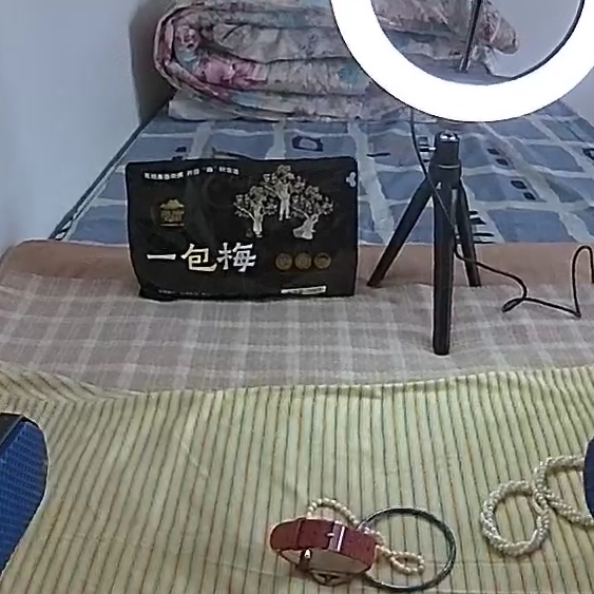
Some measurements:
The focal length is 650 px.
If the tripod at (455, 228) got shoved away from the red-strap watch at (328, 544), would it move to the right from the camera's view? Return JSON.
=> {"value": "yes"}
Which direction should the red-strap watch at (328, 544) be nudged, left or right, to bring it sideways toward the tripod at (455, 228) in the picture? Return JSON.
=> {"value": "right"}
